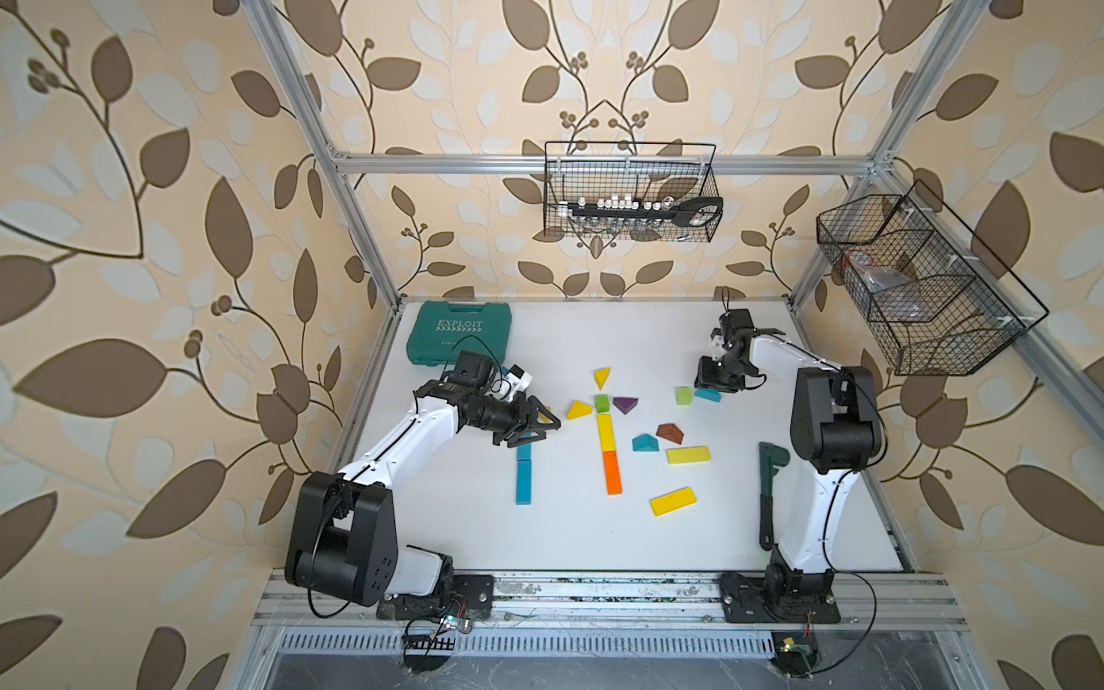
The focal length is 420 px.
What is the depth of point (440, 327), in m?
1.099
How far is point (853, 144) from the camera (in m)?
0.911
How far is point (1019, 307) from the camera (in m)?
0.638
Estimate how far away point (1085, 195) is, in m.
0.566
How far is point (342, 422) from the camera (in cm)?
103.4
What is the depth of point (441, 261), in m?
1.164
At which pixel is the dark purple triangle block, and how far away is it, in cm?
(626, 404), 98.6 cm
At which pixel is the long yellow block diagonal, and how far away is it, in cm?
(605, 421), 98.6 cm
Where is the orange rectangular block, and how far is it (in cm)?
(612, 467), 90.8 cm
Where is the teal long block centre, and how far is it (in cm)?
(523, 464), 91.2 cm
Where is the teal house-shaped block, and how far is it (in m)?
(645, 443), 0.923 m
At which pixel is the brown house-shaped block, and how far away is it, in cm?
(670, 431), 94.1 cm
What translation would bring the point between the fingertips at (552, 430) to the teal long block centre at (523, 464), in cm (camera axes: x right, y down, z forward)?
-6.6, 9.3, 10.2
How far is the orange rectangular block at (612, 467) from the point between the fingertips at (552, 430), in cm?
18.7
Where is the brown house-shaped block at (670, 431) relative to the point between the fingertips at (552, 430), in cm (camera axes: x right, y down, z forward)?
25.7, 2.9, 13.2
